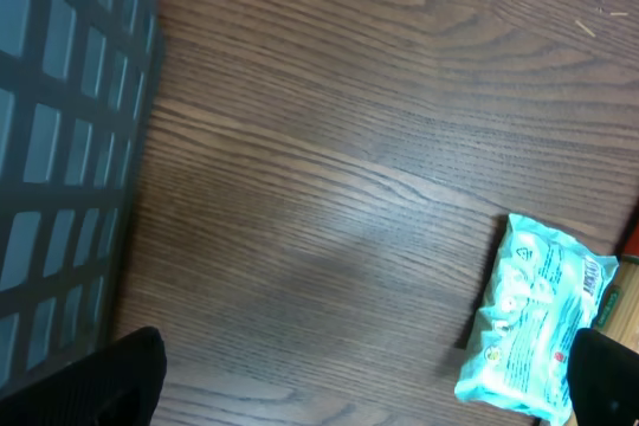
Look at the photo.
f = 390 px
> Please say if the green packet is on the left or right of the tool.
Right
> Compute the distance along the gripper's forward axis from the finger tips to the green packet. Use cm.
13.5 cm
